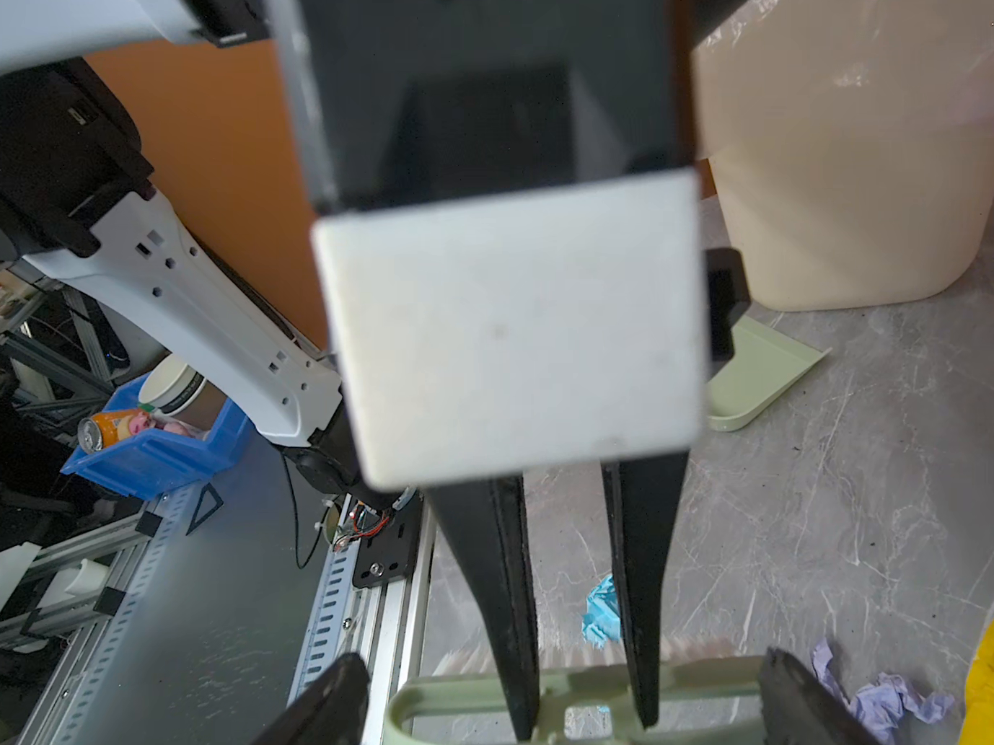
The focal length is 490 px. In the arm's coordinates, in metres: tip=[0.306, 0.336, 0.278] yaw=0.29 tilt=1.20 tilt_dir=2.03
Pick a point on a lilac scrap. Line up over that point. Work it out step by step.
Lilac scrap: at (884, 699)
Where the gripper would land: (617, 710)
Gap right in the image ≈ 0.087 m
Gap up in the image ≈ 0.027 m
Image right, in the arm's axes = (cos(yaw), sin(yaw)) = (cos(0.29), sin(0.29)) = (0.958, 0.286)
Image up, in the arm's axes = (-sin(yaw), cos(yaw)) = (-0.286, 0.958)
Move = gap right × image right + gap up × image up = 0.087 × (0.958, 0.286) + 0.027 × (-0.286, 0.958) = (0.076, 0.051) m
New position = tip + move = (0.306, 0.336) + (0.076, 0.051) = (0.382, 0.387) m
Length of the move = √(0.076² + 0.051²) = 0.092 m
Already lined up (within 0.02 m)? 0.092 ≥ 0.02, so no
